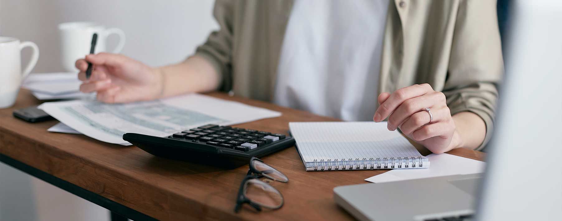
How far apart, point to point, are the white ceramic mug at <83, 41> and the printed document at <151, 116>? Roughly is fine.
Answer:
0.34 meters
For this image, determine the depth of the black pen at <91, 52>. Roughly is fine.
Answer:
0.88 meters
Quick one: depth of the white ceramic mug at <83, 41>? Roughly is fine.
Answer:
1.04 meters
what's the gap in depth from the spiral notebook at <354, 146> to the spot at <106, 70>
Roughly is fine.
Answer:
0.20 meters
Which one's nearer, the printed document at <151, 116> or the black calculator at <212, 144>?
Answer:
the black calculator
